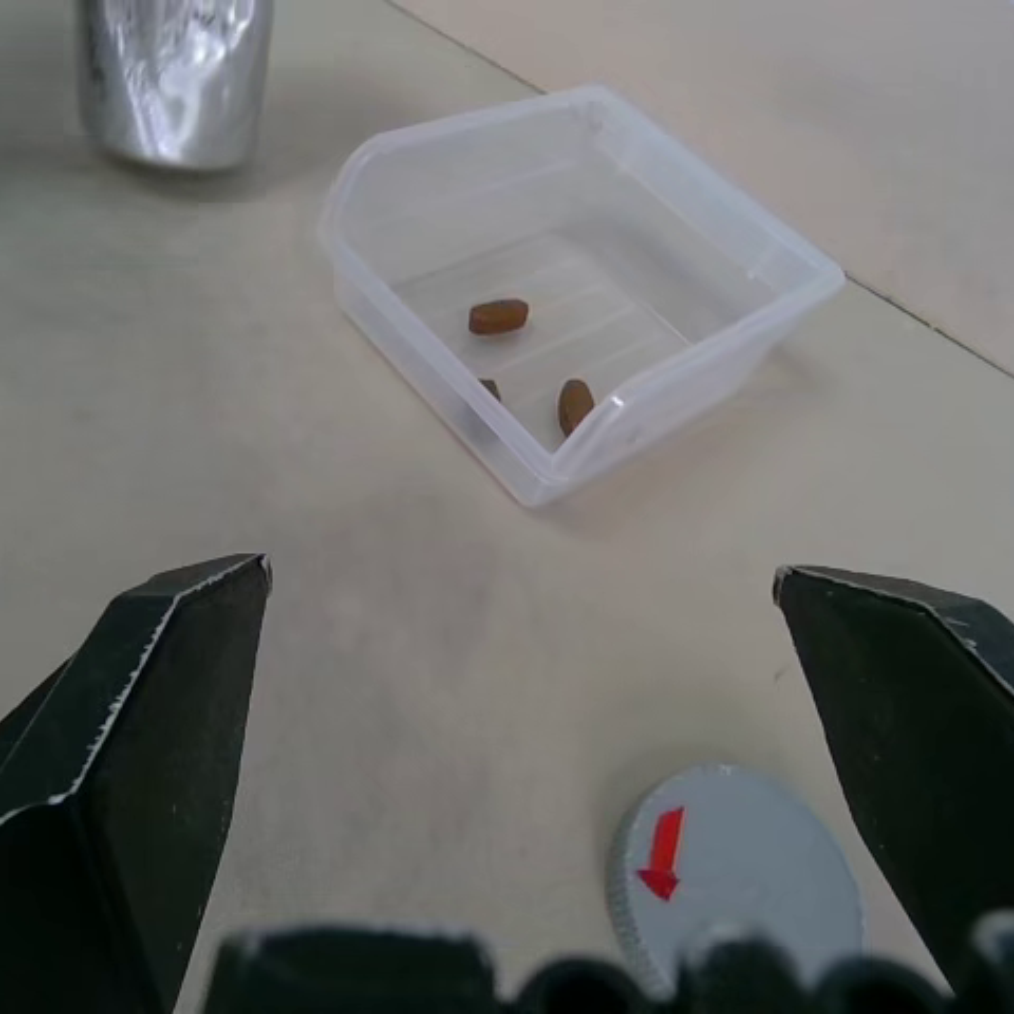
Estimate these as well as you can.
[request] Hey, how would you shift the lid @ (731, 873) so it ends up where the box @ (683, 381) is? Use the camera's left/right, up/down and forward/back.
[reply] 1 millimetre to the left, then 103 millimetres up, then 35 millimetres forward
[request] So the gripper opens to 240 millimetres. Is the box @ (683, 381) narrow enough for it? (yes/no)
[reply] Yes
